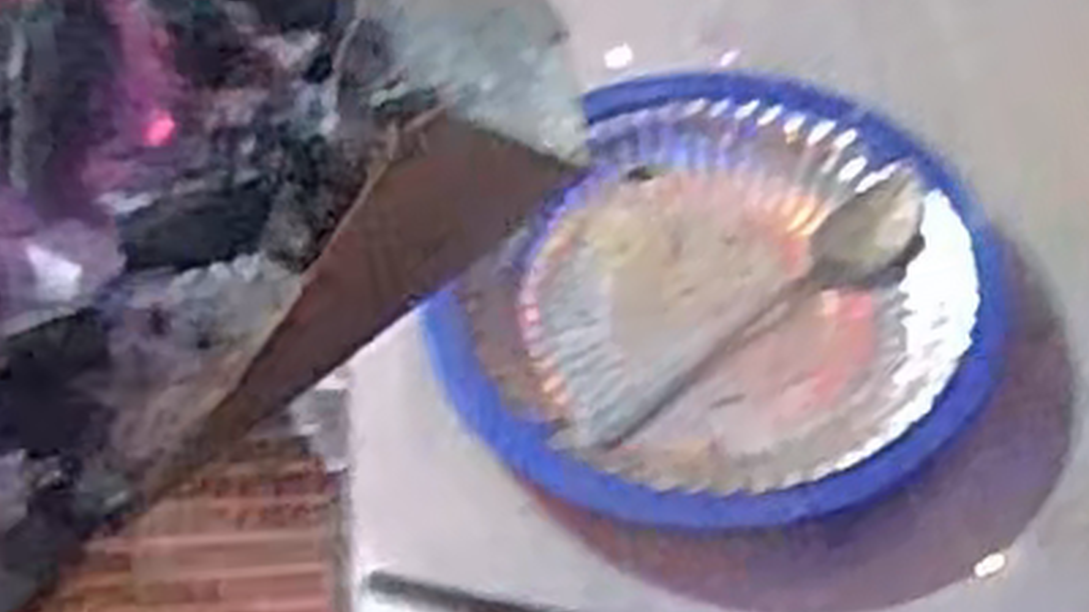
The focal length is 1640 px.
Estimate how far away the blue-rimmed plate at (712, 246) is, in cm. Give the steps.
Edges: (417, 318), (1011, 318)
Physical size ≈ 27.1 cm
Size in the image = 1011 - 417 = 594 px
Depth = focal length * physical size / size in the image = 1640 * 27.1 / 594 = 74.8 cm
